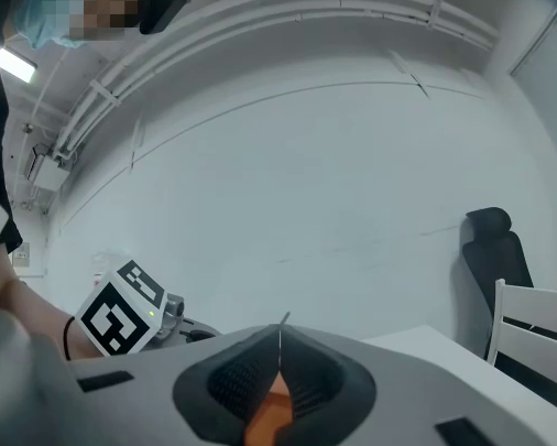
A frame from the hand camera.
1. Camera distance of point <274, 137>? Tell me briefly.
The camera depth at point <274, 137> is 957 millimetres.
2. What's the as-the-crow-flies distance from point <330, 263> to point <274, 137>? Use a full sentence.
Point <274, 137> lies at a distance from point <330, 263> of about 789 millimetres.
3. Check if point <331, 137> is closer to camera than point <330, 263>. Yes or no?
No
4. Checking: how far is point <359, 207> from my camera right now? Tell me briefly.
Point <359, 207> has a depth from the camera of 772 millimetres.
5. Which sits in front relative to the camera, point <363, 295> or point <207, 131>? Use a full sentence.
Of point <363, 295> and point <207, 131>, the shallower in depth is point <363, 295>.
6. What's the range from the camera to point <391, 115>? Tell me briefly.
In camera coordinates, point <391, 115> has a depth of 840 millimetres.
